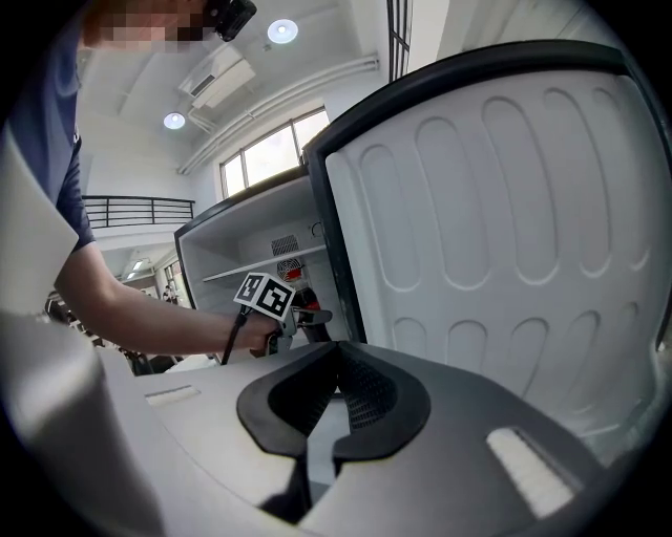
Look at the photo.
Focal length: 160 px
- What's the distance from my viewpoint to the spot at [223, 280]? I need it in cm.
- 40.6cm
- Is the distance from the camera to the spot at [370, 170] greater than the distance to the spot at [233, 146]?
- no
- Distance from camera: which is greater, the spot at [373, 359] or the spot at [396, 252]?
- the spot at [396, 252]
